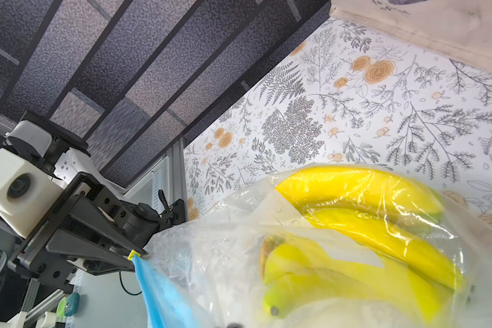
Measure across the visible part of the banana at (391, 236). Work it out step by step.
Physical span ≈ 2.6 cm
Opposite edges: (383, 253), (396, 226)
Span in the image = √((396 - 383)² + (253 - 226)²) = 30 px
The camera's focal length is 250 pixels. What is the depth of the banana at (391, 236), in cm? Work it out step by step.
Depth = focal length × physical span / span in the image = 250 × 2.6 / 30 = 21.7 cm
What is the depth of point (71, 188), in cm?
23.6
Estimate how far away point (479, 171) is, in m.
0.255
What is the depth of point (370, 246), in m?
0.212
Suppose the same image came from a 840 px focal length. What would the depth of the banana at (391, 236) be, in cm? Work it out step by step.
Depth = focal length × physical span / span in the image = 840 × 2.6 / 30 = 72.8 cm
